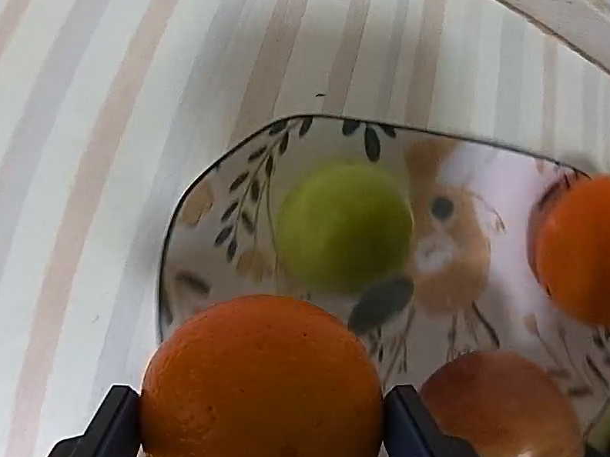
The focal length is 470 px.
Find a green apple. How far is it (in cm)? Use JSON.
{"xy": [343, 223], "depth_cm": 15.7}
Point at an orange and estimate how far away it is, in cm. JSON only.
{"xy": [263, 393], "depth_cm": 9.8}
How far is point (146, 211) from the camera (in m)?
0.21
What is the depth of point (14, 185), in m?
0.20
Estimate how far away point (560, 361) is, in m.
0.23
